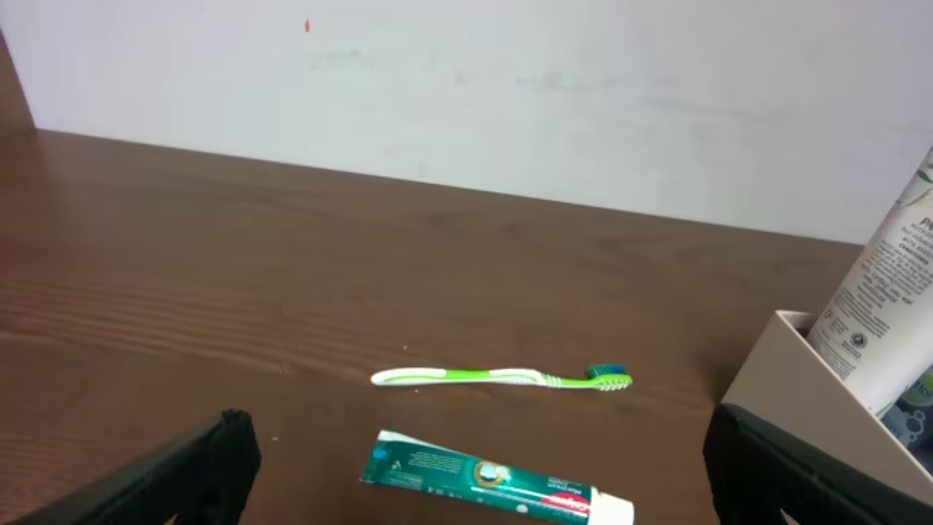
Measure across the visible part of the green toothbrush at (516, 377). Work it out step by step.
Actual span ≈ 18.8 cm
Edges: (372, 377), (630, 377)
Span in the image = 630 - 372 = 258 px
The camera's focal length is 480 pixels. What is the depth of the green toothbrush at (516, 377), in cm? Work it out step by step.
Distance from the camera = focal length × actual span / span in the image = 480 × 18.8 / 258 = 35.0 cm
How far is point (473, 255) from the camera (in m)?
0.475
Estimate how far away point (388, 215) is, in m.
0.522
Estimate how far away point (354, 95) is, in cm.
55.3
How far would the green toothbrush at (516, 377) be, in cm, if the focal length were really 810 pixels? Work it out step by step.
Distance from the camera = focal length × actual span / span in the image = 810 × 18.8 / 258 = 59.0 cm
